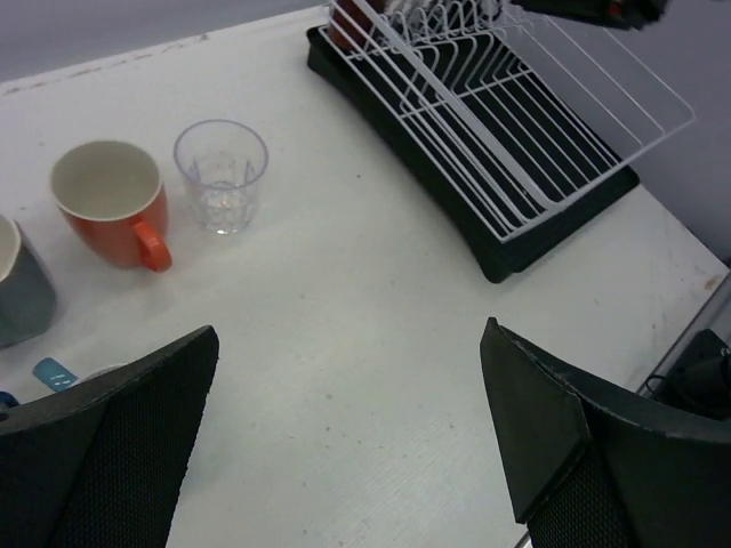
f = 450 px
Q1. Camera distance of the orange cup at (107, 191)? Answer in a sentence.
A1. The camera is separated from the orange cup at (107, 191) by 37.0 centimetres.

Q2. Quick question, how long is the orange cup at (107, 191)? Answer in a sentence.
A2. The true length of the orange cup at (107, 191), not its pixel size, is 10.5 centimetres.

